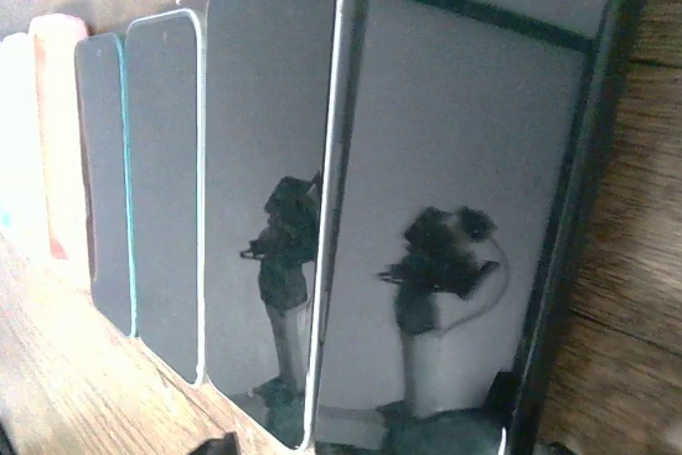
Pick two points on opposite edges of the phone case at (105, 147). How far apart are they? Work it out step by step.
Actual size: about 14.7 cm
Edge pixels: (98, 35), (117, 328)
Size in the image = sqrt((117 - 98)^2 + (328 - 35)^2) = 294 px
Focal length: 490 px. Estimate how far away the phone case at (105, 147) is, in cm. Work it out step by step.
Depth = focal length * actual size / size in the image = 490 * 14.7 / 294 = 24.5 cm
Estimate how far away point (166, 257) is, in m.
0.21
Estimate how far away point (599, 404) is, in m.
0.10
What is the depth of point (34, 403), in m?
0.49
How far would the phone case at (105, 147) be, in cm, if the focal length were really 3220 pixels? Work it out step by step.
Depth = focal length * actual size / size in the image = 3220 * 14.7 / 294 = 161.0 cm
